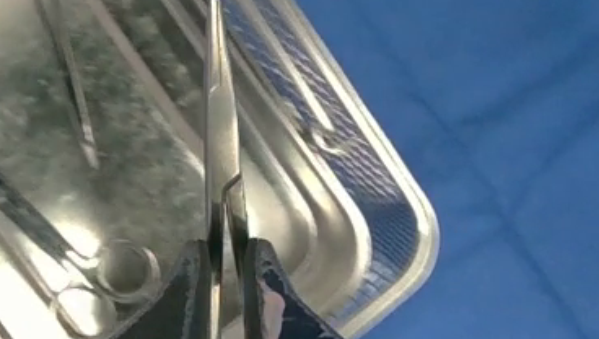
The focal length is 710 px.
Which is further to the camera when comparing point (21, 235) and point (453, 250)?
point (453, 250)

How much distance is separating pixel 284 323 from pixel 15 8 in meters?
0.24

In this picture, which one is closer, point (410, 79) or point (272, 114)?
point (272, 114)

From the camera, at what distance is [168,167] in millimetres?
305

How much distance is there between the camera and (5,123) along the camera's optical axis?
0.29 metres

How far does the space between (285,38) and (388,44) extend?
9.2cm

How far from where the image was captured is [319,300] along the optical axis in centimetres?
28.8

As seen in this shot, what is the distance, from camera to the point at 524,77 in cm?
35.6

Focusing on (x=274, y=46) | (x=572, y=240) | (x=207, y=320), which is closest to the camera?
(x=207, y=320)

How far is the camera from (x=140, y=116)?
30.1 cm

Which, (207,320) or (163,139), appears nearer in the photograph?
(207,320)

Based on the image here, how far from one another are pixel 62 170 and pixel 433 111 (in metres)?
0.17

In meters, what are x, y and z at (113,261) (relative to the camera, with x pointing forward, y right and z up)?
(0.299, -0.081, -0.040)

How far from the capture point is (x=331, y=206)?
0.996ft

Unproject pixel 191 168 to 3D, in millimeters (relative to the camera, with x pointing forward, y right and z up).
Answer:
(308, -48, 0)

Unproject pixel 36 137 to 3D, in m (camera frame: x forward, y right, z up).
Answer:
(0.289, -0.112, 0.013)

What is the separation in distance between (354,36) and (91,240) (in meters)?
0.15

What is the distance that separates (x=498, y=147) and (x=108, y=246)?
0.632ft

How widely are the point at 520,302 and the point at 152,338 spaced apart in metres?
0.30

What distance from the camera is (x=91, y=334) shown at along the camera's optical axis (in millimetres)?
298

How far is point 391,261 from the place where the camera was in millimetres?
278

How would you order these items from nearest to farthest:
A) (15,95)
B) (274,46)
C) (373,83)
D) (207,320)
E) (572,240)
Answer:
(207,320) → (274,46) → (15,95) → (373,83) → (572,240)

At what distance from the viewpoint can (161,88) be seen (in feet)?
1.00
